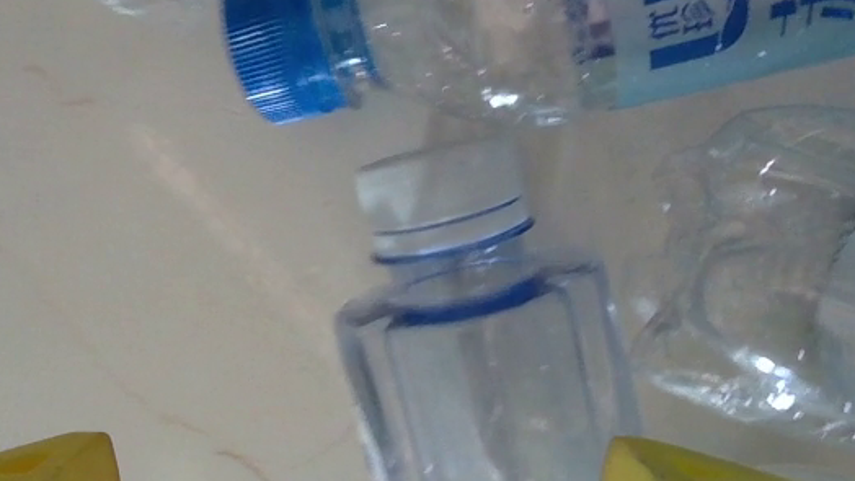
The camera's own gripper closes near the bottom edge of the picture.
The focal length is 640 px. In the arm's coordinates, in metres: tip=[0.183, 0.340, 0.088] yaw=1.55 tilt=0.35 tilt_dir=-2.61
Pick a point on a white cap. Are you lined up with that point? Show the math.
White cap: at (454, 196)
Going straight down, the gripper lands at: (396, 364)
Gap right in the picture: about 0.011 m
Gap up in the picture: about 0.036 m
Picture right, in the arm's axes = (cos(yaw), sin(yaw)) = (cos(1.55), sin(1.55)) = (0.021, 1.000)
Picture up, in the arm's axes = (-sin(yaw), cos(yaw)) = (-1.000, 0.021)
Move = gap right * picture right + gap up * picture up = 0.011 * (0.021, 1.000) + 0.036 * (-1.000, 0.021) = (-0.036, 0.012) m
Target = tip + move = (0.183, 0.340) + (-0.036, 0.012) = (0.147, 0.352) m
Length of the move = sqrt((-0.036)^2 + 0.012^2) = 0.038 m
Lined up (within 0.02 m)? 0.038 >= 0.02, so no
